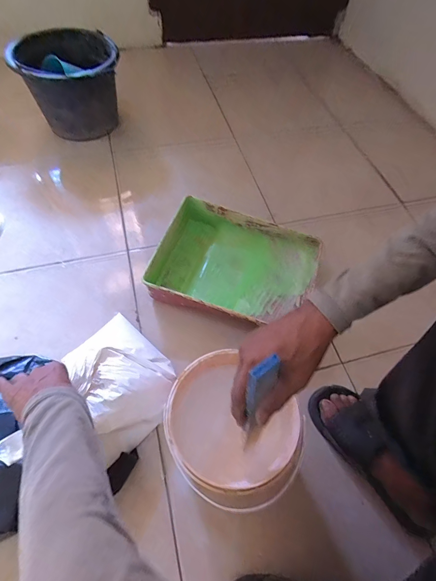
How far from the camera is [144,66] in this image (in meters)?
1.381

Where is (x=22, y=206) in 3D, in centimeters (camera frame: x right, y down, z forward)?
(-53.5, -23.0, 86.3)

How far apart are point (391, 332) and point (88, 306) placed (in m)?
0.683

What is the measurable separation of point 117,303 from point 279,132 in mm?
1031

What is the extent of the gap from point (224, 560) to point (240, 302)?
1.473ft

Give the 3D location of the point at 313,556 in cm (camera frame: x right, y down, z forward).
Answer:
(15.1, 42.1, 49.8)

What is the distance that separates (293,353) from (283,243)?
504mm

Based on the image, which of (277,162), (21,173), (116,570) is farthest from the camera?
(277,162)

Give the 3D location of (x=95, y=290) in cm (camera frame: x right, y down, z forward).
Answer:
(-28.9, -0.1, 74.1)

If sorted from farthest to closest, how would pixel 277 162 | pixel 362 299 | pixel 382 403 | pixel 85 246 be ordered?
1. pixel 277 162
2. pixel 85 246
3. pixel 382 403
4. pixel 362 299

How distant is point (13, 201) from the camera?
86.8 centimetres

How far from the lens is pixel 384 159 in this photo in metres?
1.232

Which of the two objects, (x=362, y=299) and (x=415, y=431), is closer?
(x=362, y=299)

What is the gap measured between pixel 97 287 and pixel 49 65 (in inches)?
28.59

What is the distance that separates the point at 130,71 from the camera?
1.433m

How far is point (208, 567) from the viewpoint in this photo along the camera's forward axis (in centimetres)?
49.2

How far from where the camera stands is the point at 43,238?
820 mm

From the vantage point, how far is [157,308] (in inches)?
27.99

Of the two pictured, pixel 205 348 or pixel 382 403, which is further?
pixel 205 348

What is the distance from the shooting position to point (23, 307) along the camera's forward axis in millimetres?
707

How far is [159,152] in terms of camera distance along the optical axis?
1.049 metres

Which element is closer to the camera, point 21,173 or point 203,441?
point 203,441

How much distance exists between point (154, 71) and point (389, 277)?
1503mm
